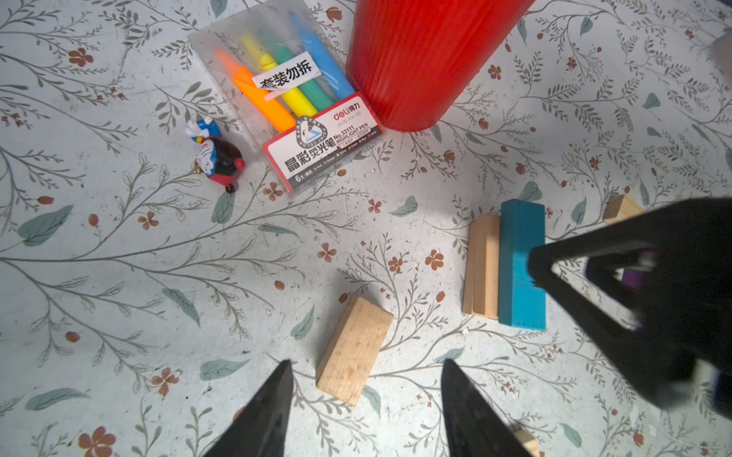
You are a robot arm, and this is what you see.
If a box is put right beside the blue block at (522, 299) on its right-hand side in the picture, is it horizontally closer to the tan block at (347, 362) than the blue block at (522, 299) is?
no

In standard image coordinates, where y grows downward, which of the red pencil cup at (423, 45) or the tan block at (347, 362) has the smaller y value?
the red pencil cup

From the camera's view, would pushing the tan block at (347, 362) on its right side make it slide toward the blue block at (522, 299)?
no

